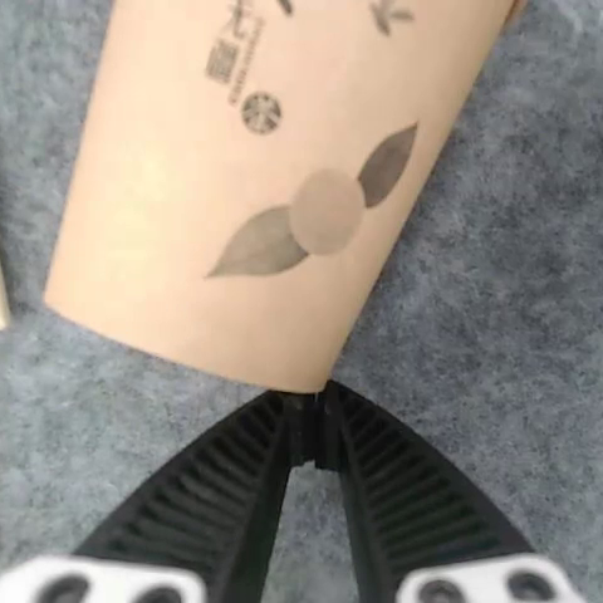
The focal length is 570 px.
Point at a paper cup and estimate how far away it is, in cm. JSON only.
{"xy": [266, 135], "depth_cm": 8.4}
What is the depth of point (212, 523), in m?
0.09
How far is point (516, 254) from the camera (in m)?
0.14
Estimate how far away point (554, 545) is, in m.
0.14
